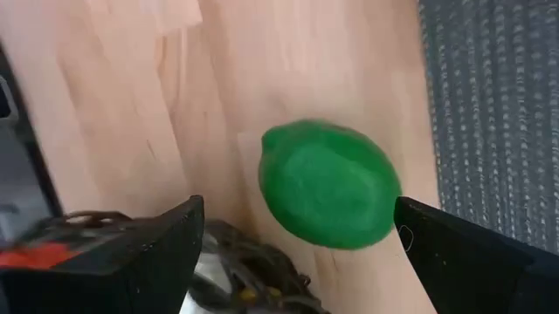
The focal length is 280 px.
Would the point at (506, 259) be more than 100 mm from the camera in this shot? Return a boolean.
False

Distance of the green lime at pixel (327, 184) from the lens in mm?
139 mm

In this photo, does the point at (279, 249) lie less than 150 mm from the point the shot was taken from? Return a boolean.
False

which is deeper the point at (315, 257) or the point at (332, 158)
The point at (315, 257)

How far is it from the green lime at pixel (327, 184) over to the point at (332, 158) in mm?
13 mm

